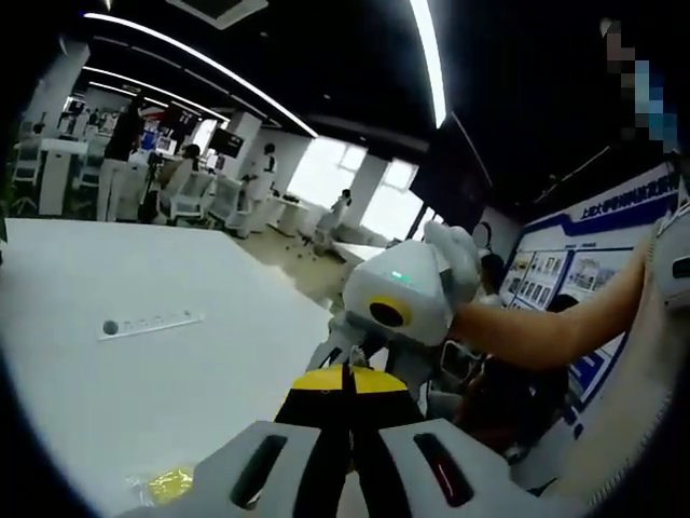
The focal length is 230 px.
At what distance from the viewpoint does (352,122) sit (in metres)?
4.045

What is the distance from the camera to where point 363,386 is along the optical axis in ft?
0.271

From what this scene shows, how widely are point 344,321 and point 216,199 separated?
319.0 cm

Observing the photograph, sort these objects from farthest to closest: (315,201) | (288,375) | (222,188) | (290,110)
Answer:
(315,201), (290,110), (222,188), (288,375)

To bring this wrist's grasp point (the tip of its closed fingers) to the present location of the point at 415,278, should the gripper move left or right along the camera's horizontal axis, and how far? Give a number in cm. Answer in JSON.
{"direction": "right", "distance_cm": 3.8}

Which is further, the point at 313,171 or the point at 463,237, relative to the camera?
the point at 313,171

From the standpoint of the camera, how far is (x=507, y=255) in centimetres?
383.7

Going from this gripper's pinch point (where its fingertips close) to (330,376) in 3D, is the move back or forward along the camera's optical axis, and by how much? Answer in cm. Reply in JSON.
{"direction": "back", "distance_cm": 3.3}

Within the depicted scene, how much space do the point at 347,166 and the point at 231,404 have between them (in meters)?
5.401

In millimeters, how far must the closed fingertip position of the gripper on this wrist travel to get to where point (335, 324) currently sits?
53

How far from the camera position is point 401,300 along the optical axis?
0.119 m

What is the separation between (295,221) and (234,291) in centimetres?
426.9

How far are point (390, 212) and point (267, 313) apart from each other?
457.9 centimetres

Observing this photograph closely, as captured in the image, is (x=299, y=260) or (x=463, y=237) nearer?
(x=463, y=237)

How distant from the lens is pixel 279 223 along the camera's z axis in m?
4.808

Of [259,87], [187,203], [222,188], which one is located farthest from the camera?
[259,87]

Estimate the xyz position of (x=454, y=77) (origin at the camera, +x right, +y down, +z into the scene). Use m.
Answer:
(1.095, -1.893, 1.615)

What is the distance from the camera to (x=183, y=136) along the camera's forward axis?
2.306 metres

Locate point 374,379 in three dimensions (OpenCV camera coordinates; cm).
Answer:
(1.1, 5.1, 8.7)

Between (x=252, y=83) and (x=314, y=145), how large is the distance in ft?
8.308

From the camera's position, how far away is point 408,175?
15.670 ft

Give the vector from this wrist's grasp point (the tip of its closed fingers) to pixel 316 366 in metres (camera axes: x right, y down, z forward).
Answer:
(-0.022, 0.030, 0.033)

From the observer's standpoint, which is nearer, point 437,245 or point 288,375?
point 437,245

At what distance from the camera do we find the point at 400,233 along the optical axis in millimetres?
4851

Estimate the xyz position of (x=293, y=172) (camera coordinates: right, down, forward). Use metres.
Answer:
(-1.421, -2.226, 5.433)

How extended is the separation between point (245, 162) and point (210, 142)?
3.493 meters

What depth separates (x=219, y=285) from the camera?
63.8 centimetres
